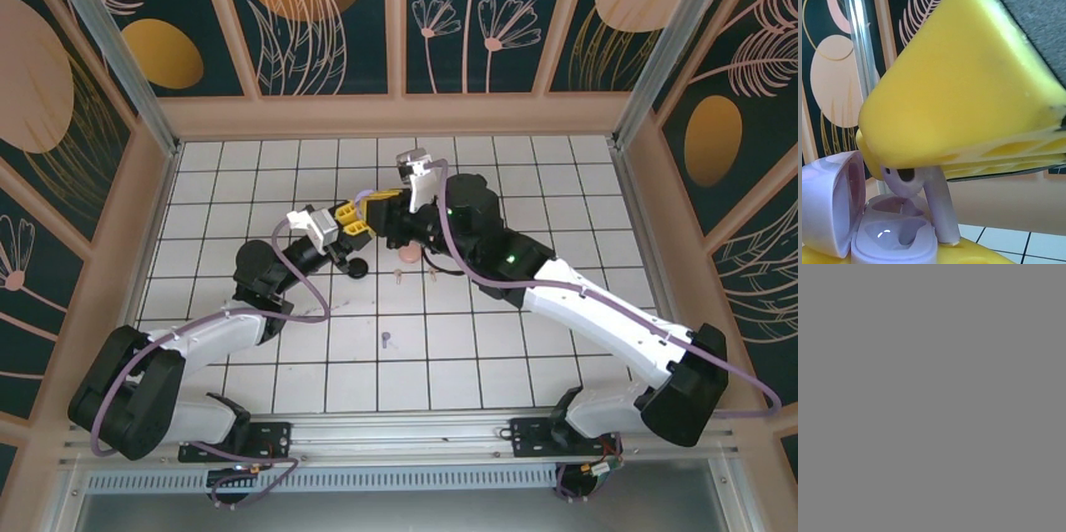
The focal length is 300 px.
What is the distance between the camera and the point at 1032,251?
2.003 ft

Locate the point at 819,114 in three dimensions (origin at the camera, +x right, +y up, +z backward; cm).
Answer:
(-28.0, 4.4, -69.2)

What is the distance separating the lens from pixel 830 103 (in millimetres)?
726

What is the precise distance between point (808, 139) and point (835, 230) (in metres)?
0.652

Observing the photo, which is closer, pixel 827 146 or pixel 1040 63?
pixel 1040 63

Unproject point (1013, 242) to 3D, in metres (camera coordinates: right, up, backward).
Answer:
(0.167, -0.236, -0.647)

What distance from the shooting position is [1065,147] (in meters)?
0.073

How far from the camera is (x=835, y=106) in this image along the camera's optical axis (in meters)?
0.746

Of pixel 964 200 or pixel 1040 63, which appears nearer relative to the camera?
pixel 1040 63

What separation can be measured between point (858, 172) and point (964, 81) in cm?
4.8

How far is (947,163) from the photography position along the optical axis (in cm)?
6.7

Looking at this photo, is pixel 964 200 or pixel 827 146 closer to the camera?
pixel 827 146

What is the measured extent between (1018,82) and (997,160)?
0.109ft

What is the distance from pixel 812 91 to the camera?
0.677m

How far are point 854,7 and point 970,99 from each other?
2.803 feet

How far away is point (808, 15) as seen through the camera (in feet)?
2.232

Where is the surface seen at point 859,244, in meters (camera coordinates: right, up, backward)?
(-0.017, -0.025, -0.064)

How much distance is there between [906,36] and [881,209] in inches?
29.91

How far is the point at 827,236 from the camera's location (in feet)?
0.201

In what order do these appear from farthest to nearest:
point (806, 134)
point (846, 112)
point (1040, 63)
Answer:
point (846, 112) → point (806, 134) → point (1040, 63)

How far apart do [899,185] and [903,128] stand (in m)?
0.016

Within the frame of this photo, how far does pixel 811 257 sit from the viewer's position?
0.067 m

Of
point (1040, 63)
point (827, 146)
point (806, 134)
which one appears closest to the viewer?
point (1040, 63)
